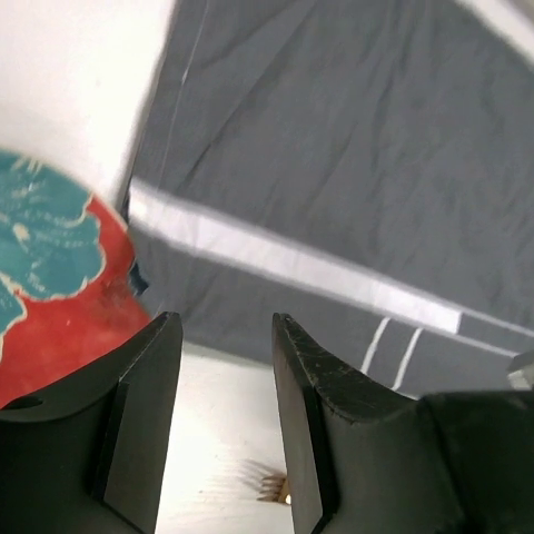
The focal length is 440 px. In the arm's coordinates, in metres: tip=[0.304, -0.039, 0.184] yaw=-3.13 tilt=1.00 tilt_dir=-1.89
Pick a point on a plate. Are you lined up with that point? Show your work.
Plate: pixel (7, 260)
Where the gripper would land if lowered straight down: (124, 304)
Offset right in the image ≈ -0.070 m
Offset up in the image ≈ 0.028 m
Image right, in the arm's axes = (cos(yaw), sin(yaw)) = (cos(-3.13), sin(-3.13)) = (-1.000, -0.012)
Image up, in the arm's axes = (-sin(yaw), cos(yaw)) = (0.012, -1.000)
Move = offset right × image right + offset up × image up = -0.070 × (-1.000, -0.012) + 0.028 × (0.012, -1.000) = (0.070, -0.027) m
New position = tip + move = (0.304, -0.039) + (0.070, -0.027) = (0.374, -0.066) m
Distance to move = √(0.070² + (-0.027)²) = 0.075 m
Lined up (within 0.02 m)? 0.075 ≥ 0.02, so no
